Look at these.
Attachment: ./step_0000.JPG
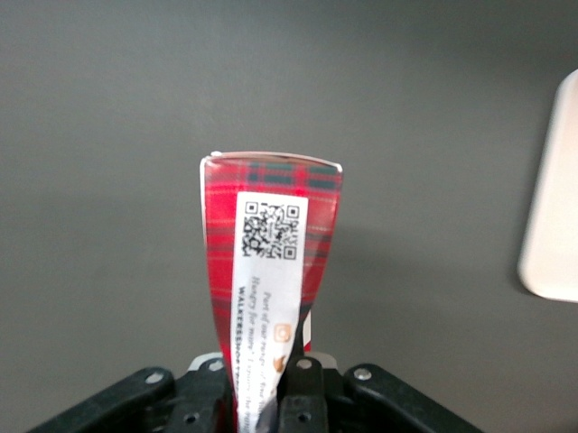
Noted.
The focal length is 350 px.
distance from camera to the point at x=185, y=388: 10.8 centimeters.
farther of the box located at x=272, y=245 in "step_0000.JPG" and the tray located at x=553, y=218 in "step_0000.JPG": The tray.
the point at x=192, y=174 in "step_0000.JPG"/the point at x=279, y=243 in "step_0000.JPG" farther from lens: The point at x=192, y=174 in "step_0000.JPG".
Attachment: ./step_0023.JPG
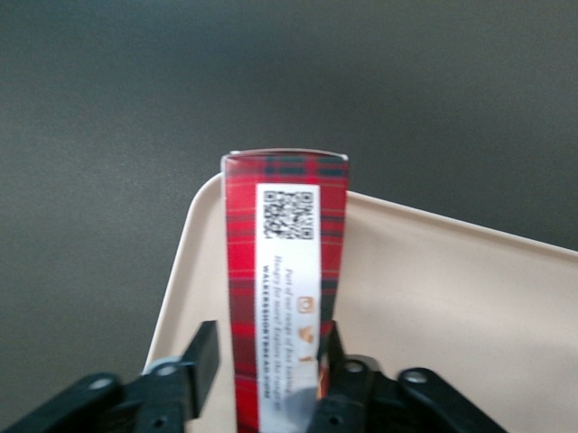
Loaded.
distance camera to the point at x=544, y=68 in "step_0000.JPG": 38.6 centimeters.
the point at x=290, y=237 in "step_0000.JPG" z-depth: 9.6 centimeters.
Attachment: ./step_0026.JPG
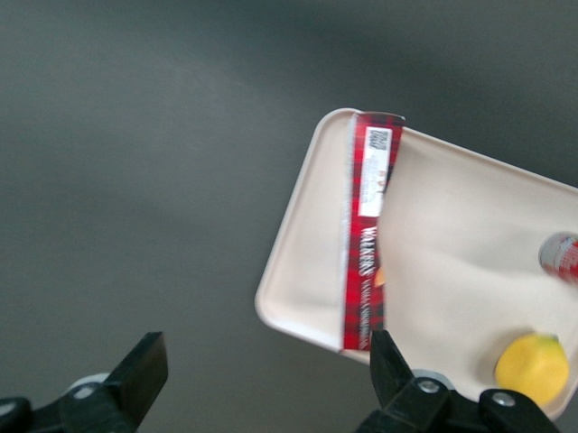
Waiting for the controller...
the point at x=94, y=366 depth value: 45.1 centimeters.
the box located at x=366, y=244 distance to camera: 36.1 centimeters.
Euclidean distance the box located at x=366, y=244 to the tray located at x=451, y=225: 10.6 centimeters.
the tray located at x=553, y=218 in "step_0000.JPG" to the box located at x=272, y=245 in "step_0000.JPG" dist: 43.8 centimeters.
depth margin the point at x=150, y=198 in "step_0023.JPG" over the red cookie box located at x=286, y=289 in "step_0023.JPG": 9.8 centimeters.
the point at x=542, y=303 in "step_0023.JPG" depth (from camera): 21.4 centimeters.
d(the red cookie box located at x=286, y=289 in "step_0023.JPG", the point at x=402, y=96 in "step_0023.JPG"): 16.8 centimeters.
